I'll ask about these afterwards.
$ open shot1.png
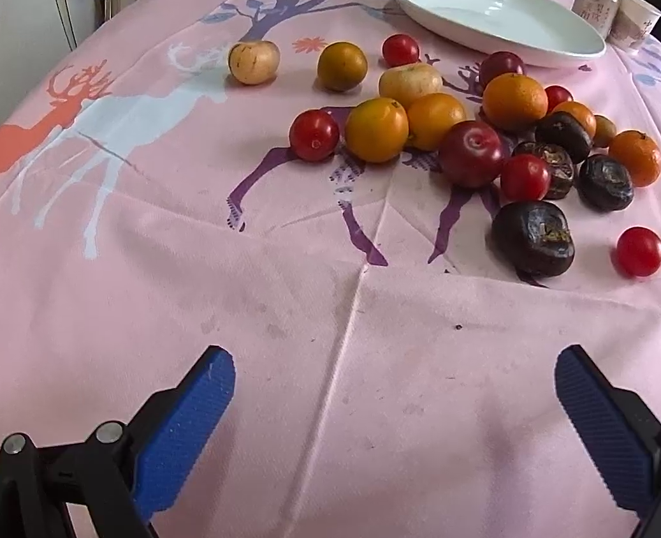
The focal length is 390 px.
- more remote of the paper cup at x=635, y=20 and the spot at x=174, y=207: The paper cup at x=635, y=20.
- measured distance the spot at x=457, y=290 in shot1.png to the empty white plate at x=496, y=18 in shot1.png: 16 inches.
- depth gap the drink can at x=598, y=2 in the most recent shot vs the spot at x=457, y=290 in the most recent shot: 7 inches.
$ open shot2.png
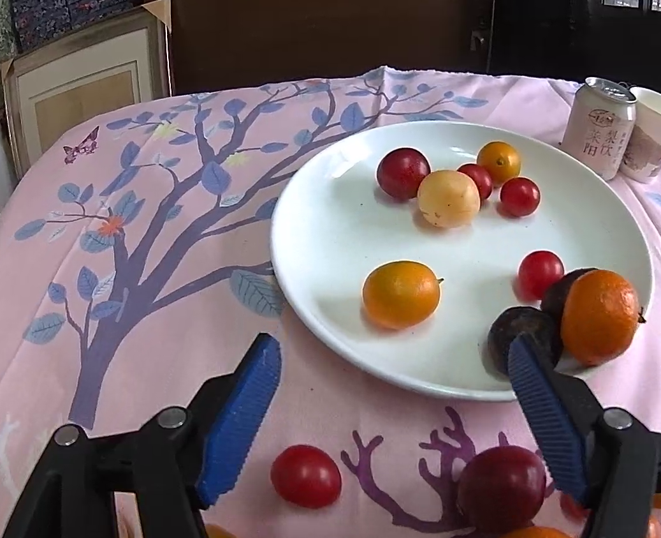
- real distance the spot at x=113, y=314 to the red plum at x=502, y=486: 10 inches.
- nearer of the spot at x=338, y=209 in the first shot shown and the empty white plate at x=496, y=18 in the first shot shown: The spot at x=338, y=209 in the first shot shown.
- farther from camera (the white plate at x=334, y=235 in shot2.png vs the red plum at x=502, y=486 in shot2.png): The white plate.
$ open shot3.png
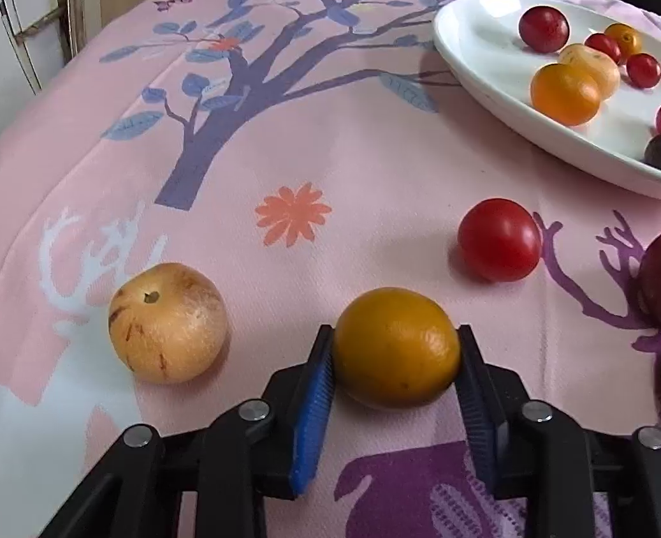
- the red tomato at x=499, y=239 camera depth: 5 inches.
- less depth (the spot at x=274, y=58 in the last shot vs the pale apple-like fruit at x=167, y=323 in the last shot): The pale apple-like fruit at x=167, y=323 in the last shot.
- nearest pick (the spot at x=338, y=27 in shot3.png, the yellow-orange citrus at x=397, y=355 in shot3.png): The yellow-orange citrus at x=397, y=355 in shot3.png.
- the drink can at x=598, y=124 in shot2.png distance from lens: 11 inches.
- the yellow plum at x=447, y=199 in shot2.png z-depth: 10 inches.
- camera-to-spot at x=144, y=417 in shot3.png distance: 5 inches.
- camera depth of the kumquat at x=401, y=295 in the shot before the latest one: 8 inches.
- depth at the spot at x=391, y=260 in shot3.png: 6 inches.
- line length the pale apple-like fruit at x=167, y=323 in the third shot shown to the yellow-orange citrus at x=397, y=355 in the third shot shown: 3 inches.
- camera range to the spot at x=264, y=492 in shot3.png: 3 inches.
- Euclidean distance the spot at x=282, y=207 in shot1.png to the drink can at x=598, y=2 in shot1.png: 20 inches.
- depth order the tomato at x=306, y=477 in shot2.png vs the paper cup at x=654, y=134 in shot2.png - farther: The paper cup.
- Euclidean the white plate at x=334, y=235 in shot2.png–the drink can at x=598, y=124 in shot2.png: 10 inches.
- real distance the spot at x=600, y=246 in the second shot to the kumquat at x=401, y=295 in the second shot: 6 inches.
